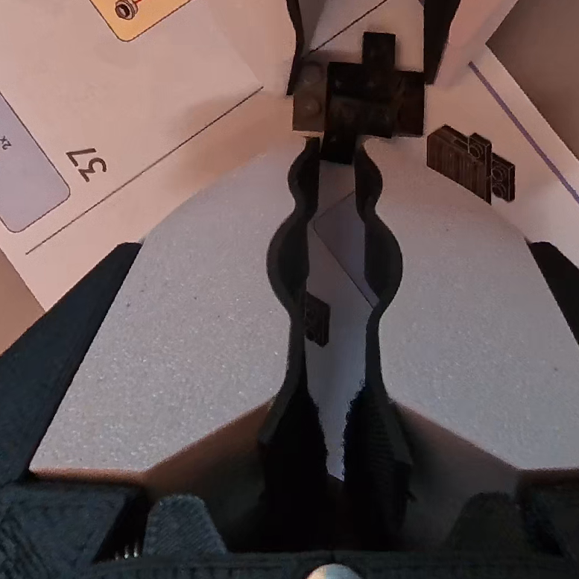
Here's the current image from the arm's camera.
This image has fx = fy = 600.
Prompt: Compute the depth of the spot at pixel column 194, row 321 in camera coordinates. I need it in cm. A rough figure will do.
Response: The camera is 8 cm from the spot at pixel column 194, row 321.

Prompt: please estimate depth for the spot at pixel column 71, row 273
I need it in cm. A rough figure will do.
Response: Around 15 cm.

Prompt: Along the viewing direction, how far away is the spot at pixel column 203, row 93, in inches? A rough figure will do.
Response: About 6 in from the camera.

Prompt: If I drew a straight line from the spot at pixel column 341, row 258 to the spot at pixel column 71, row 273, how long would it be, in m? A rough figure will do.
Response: approx 0.07 m

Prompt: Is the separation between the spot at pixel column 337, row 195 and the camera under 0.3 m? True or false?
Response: True.

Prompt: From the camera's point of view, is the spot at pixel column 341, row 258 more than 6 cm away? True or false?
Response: True.

